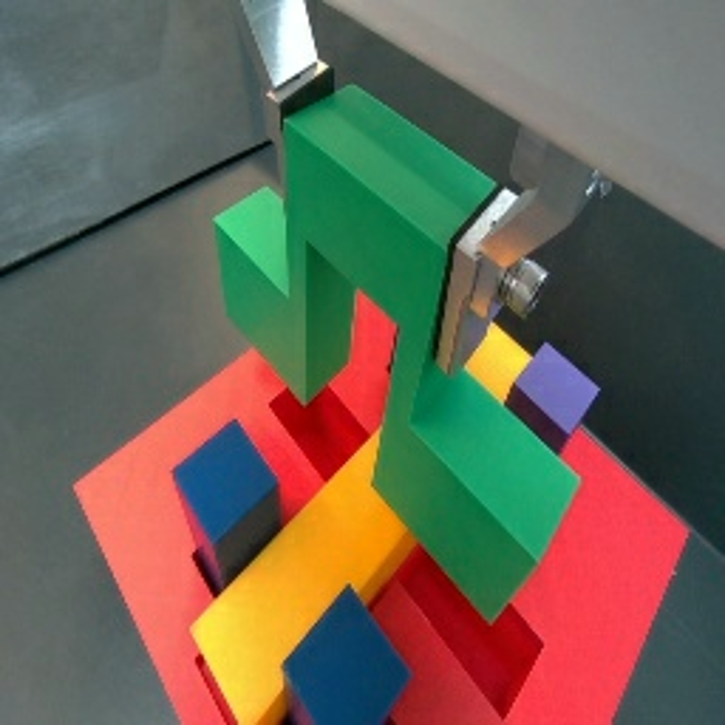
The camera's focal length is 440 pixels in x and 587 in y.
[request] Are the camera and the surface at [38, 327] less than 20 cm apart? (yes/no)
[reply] no
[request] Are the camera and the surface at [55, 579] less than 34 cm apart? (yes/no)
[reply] yes
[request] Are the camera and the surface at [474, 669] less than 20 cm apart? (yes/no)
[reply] no
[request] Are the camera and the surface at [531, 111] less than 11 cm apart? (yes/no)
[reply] yes
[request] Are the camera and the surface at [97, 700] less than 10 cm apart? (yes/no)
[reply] no
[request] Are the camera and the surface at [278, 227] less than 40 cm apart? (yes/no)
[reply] yes
